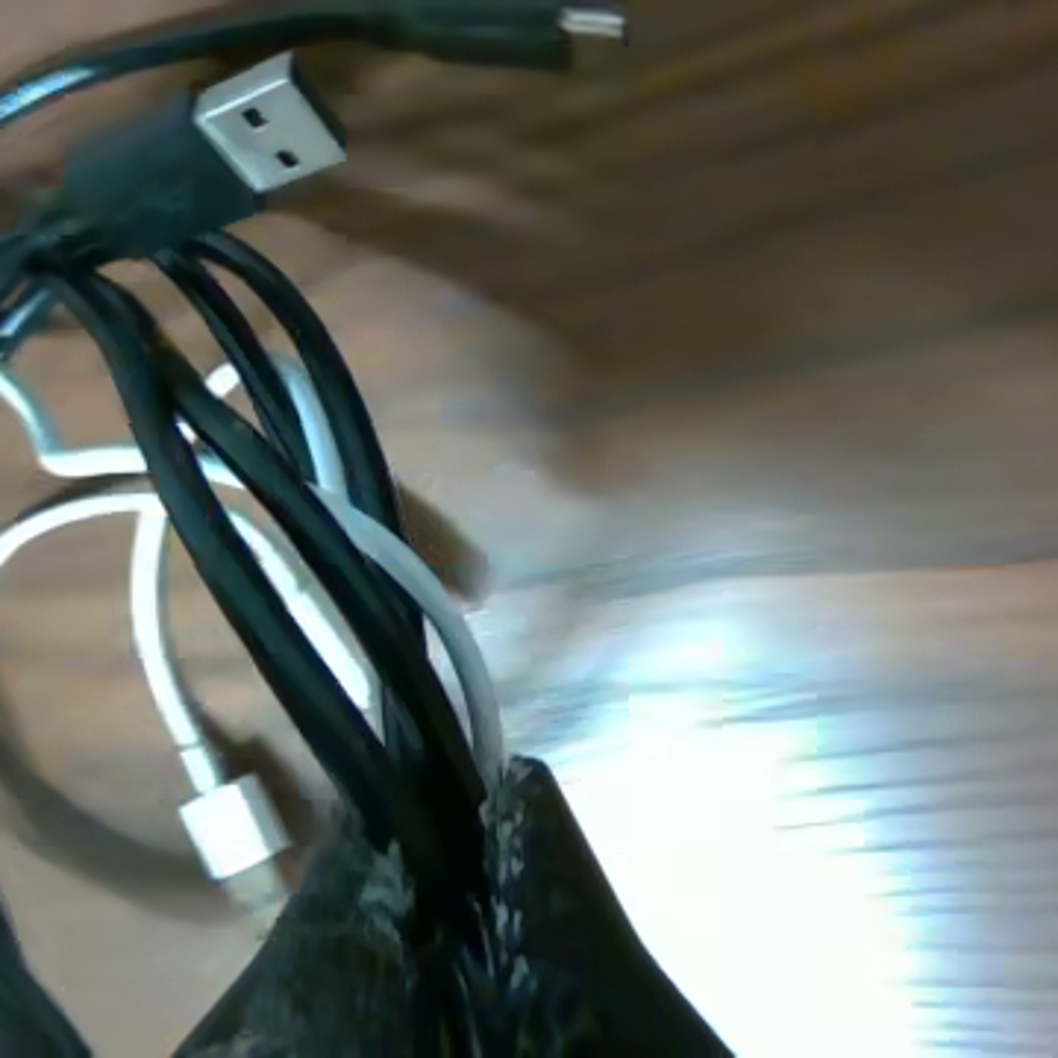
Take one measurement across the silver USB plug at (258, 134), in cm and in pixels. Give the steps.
Actual size ~ 1.3 cm
Edge pixels: (224, 155), (310, 104)
Size in the image = sqrt((310 - 224)**2 + (155 - 104)**2) = 100 px
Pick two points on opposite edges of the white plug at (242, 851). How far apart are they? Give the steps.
Actual size ~ 1.5 cm
Edge pixels: (208, 869), (284, 831)
Size in the image = sqrt((284 - 208)**2 + (869 - 831)**2) = 85 px
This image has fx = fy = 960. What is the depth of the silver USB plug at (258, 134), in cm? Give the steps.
Depth = focal length * actual size / size in the image = 960 * 1.3 / 100 = 12.5 cm
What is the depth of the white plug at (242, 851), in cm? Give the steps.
Depth = focal length * actual size / size in the image = 960 * 1.5 / 85 = 16.9 cm
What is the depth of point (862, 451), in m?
0.122
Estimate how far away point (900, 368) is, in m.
0.118
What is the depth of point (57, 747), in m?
0.175
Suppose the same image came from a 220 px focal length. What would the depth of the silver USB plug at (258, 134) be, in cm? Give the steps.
Depth = focal length * actual size / size in the image = 220 * 1.3 / 100 = 2.9 cm
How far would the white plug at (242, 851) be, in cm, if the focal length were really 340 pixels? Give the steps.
Depth = focal length * actual size / size in the image = 340 * 1.5 / 85 = 6.0 cm
